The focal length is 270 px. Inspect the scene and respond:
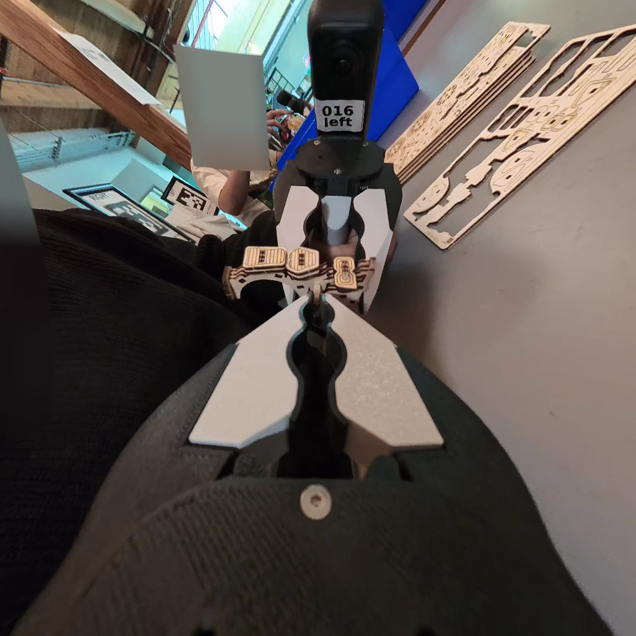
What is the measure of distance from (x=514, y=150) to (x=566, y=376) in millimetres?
175

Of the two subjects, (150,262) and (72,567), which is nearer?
(72,567)

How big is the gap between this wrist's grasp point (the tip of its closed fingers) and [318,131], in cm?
16.3

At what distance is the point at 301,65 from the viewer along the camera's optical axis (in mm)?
4665

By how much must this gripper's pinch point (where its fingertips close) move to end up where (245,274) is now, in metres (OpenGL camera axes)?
(-0.042, 0.011, -0.002)

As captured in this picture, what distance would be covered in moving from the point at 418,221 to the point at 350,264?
128 mm

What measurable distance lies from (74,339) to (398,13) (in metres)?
0.98

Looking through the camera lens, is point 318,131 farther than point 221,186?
No

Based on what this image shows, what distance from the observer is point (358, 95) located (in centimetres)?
19.1

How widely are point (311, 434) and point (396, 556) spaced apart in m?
0.21

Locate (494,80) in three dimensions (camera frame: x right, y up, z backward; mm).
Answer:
(161, 217, -244)

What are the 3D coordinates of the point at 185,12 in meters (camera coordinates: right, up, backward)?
(-2.101, 4.840, -4.226)

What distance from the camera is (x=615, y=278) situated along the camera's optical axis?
117 millimetres

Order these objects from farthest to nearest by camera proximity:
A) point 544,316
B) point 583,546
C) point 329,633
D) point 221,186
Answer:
point 221,186 > point 544,316 > point 583,546 > point 329,633

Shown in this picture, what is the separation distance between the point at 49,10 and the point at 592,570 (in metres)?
5.49

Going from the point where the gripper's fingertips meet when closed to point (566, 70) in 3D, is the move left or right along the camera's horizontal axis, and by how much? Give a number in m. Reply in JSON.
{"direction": "right", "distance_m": 0.184}

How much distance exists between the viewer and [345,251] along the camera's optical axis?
24.4 cm

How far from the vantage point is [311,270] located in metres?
0.15

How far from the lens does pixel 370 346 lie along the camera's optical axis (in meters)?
0.09

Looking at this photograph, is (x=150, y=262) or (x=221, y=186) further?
(x=221, y=186)

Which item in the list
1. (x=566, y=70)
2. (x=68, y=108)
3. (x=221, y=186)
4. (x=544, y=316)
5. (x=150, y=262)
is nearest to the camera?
(x=544, y=316)

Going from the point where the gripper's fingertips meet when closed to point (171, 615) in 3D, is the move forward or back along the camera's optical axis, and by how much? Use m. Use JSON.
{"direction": "back", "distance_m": 0.115}

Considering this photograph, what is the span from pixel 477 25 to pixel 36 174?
4.81 m

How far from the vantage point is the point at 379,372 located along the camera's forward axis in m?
0.08

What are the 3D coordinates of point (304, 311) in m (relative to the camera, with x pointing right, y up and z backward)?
(-0.006, 0.003, -0.119)

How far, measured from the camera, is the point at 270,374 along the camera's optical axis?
0.272ft

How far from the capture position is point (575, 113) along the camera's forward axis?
0.17 metres
